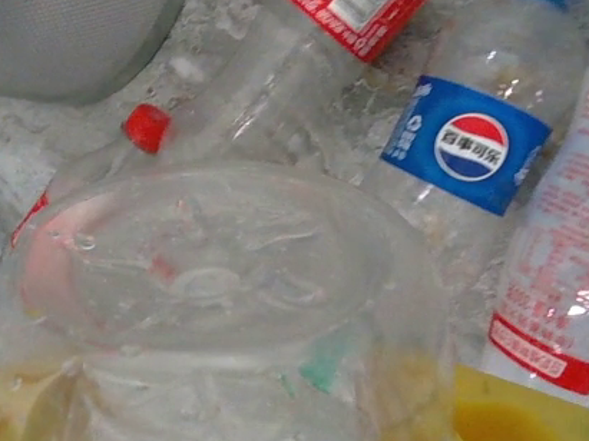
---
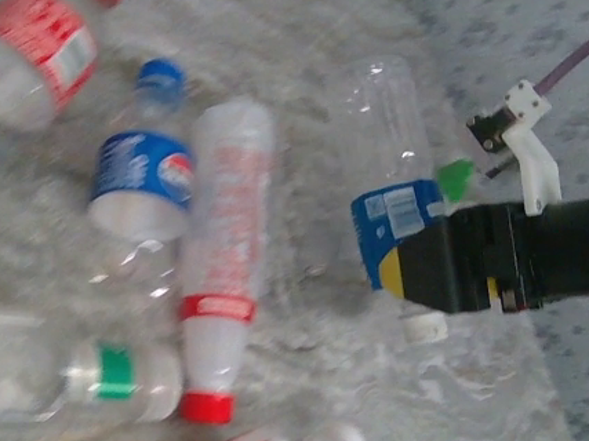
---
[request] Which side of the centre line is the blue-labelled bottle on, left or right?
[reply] left
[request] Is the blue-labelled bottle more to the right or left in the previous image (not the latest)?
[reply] right
